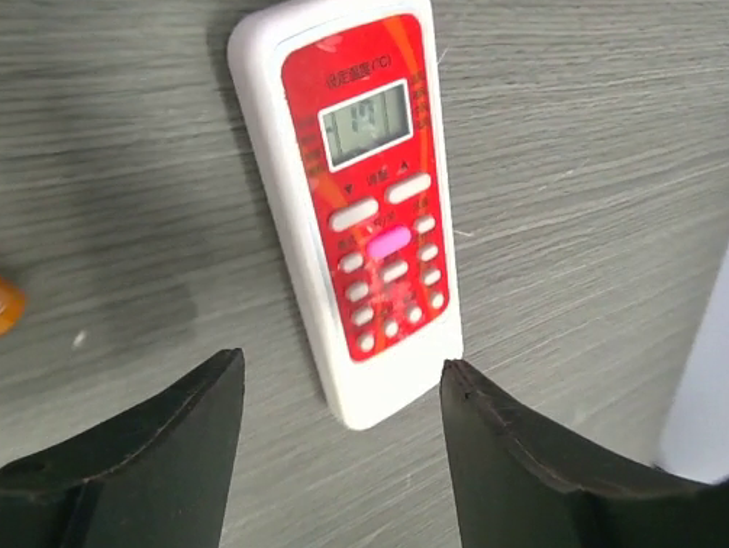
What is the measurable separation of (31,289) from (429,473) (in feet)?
0.622

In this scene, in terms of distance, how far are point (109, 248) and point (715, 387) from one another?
0.446m

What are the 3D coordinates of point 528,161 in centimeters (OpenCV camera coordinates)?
(6.2, -4.2, 21.7)

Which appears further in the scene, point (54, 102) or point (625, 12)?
point (625, 12)

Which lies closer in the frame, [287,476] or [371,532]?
[287,476]

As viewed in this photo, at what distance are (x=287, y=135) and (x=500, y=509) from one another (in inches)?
3.63

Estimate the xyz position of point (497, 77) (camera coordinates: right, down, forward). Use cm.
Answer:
(4.4, -6.5, 19.2)

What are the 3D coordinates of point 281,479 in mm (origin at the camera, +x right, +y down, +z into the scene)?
(-30, 74, 202)

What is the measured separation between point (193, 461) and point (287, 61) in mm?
87

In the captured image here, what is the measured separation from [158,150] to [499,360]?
177mm

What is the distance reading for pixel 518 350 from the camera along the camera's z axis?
26.3cm

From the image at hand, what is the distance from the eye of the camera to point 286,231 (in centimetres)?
15.2

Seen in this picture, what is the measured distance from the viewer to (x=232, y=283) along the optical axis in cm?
16.0

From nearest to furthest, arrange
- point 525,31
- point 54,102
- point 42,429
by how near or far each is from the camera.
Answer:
1. point 54,102
2. point 42,429
3. point 525,31

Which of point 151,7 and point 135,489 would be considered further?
point 151,7

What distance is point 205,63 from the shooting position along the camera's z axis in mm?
135

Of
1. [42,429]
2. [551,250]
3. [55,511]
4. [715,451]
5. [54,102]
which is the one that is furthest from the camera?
[715,451]

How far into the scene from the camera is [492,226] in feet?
0.716

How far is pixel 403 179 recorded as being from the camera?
159 millimetres

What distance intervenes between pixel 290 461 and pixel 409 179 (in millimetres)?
109

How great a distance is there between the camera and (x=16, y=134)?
0.383 feet

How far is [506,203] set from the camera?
21.8cm

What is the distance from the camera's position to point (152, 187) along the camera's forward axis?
0.138m
